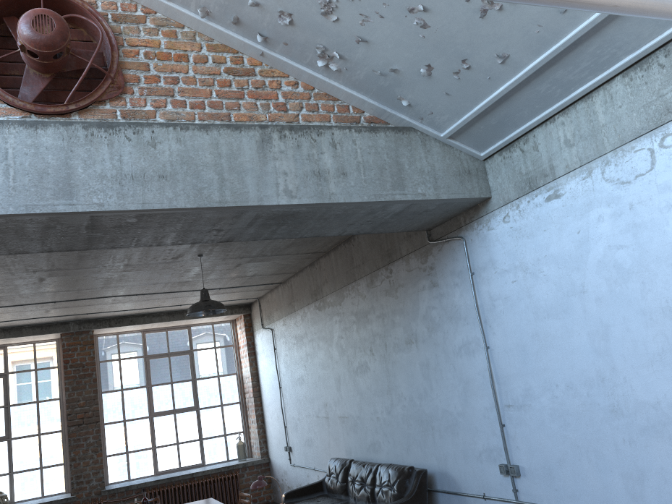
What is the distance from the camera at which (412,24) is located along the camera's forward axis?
4.47 m

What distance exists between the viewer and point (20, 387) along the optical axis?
12.0 metres

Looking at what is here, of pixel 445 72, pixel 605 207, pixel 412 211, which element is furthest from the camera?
pixel 412 211

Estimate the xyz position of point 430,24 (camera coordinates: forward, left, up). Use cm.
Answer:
(443, -65, 157)

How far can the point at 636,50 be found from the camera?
4157mm

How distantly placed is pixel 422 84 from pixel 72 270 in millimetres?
5188

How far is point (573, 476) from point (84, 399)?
367 inches

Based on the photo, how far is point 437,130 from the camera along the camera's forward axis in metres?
5.57

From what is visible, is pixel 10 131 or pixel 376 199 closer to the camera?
pixel 10 131

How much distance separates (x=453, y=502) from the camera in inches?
260

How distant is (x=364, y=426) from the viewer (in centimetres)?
847

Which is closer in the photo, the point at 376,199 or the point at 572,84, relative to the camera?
the point at 572,84

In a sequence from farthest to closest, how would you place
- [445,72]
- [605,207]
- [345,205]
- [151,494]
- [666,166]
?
[151,494] > [345,205] > [445,72] > [605,207] > [666,166]

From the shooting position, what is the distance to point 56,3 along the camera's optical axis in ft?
15.8

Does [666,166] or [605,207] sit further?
[605,207]

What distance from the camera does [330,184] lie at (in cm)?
513

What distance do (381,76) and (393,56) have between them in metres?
0.28

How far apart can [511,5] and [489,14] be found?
6.4 inches

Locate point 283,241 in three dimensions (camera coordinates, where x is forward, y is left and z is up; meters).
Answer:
(8.20, 0.68, 0.14)

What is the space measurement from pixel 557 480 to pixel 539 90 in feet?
10.1

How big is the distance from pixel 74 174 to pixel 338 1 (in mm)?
2189

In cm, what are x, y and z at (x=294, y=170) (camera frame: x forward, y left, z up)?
(504, 33, 64)

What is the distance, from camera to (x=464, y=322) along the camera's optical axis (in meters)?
6.23
